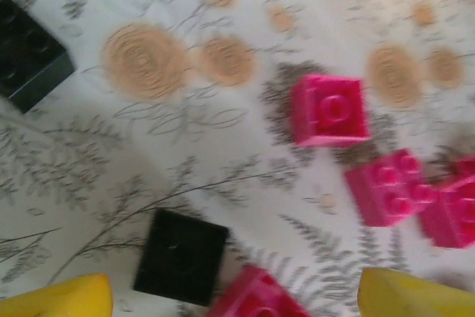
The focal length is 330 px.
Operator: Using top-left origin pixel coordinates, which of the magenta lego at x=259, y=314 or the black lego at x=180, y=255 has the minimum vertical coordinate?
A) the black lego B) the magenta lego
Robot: A)
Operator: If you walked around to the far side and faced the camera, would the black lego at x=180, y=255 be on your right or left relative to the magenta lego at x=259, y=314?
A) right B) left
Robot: A)
